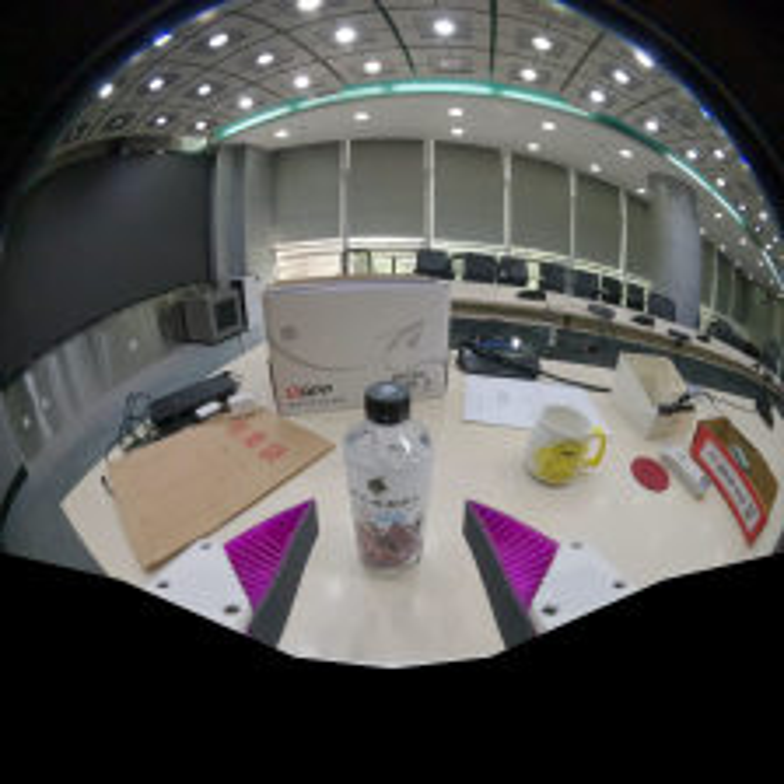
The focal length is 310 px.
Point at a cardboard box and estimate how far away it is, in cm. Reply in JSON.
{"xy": [330, 337], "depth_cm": 47.9}
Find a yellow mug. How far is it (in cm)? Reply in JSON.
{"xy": [558, 449], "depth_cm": 34.2}
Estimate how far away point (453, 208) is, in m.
4.428
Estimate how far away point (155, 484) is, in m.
0.325
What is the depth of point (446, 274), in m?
4.138
